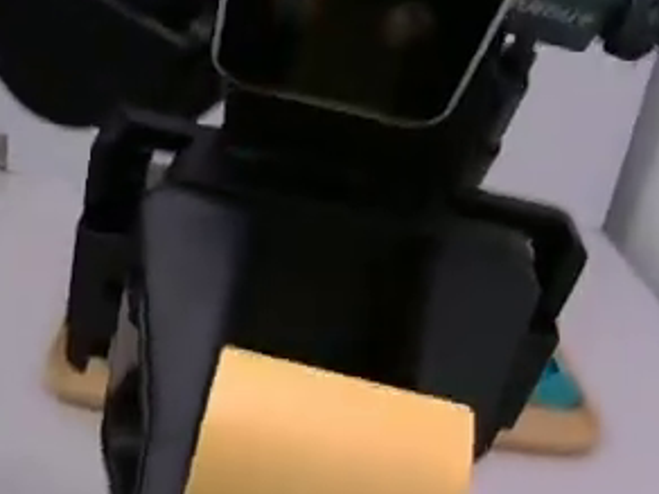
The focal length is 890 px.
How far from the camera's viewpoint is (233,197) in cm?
16.4

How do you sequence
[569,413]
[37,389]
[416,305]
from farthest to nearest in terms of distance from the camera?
[569,413], [37,389], [416,305]

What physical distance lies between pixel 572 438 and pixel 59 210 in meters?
0.49

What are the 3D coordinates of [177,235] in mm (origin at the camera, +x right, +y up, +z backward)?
(-27, 2, -153)

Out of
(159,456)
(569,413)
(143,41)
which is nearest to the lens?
(159,456)

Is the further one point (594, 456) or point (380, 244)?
point (594, 456)

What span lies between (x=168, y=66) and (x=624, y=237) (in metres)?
0.80

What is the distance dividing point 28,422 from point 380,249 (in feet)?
1.43

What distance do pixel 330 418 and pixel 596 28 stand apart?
0.268ft

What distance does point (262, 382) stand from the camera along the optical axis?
11.0 centimetres

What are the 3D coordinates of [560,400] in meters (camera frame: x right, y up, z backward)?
(0.160, -0.108, -0.645)

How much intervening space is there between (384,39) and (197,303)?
0.05 metres

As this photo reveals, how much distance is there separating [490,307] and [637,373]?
0.60 meters

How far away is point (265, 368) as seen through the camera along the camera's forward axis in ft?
0.36

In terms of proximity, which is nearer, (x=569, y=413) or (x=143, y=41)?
(x=143, y=41)

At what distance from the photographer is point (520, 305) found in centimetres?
16.3

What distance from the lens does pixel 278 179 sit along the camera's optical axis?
0.17 m

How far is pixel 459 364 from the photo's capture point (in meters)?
0.15

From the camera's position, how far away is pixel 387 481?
10.6cm

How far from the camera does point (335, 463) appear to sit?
10.6cm

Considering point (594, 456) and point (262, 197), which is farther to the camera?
point (594, 456)

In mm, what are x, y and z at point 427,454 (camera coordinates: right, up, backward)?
(12, -25, -109)

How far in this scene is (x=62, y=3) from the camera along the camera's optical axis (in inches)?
9.34
